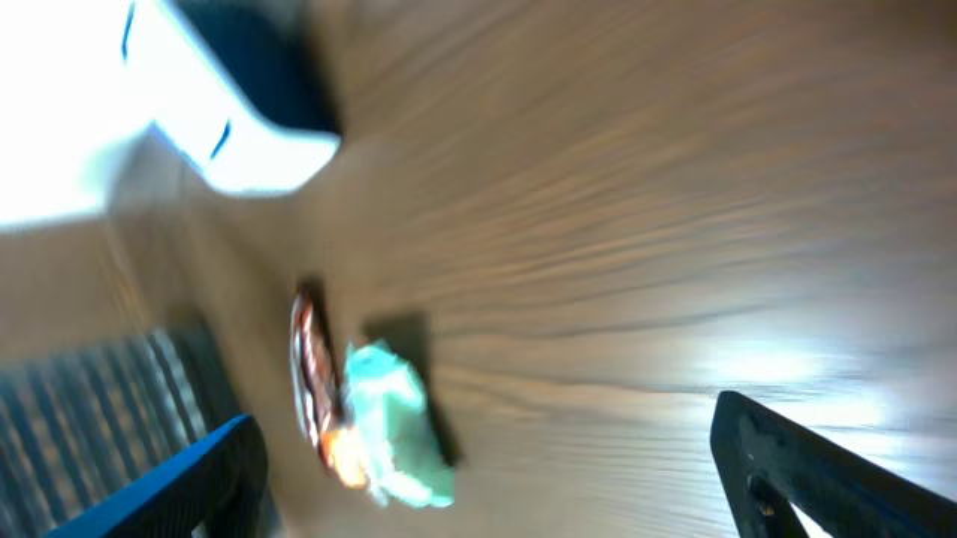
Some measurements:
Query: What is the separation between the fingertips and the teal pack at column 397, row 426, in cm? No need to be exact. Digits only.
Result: 24
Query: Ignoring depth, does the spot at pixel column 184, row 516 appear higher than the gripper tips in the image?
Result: no
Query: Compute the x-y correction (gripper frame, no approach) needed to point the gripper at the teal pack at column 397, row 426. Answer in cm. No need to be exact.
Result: 5 left, 16 down
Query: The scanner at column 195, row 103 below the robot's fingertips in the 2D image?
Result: no
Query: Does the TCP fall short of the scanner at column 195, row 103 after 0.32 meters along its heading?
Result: no
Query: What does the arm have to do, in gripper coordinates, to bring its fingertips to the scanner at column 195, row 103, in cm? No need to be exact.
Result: 18 left, 4 up, 24 forward
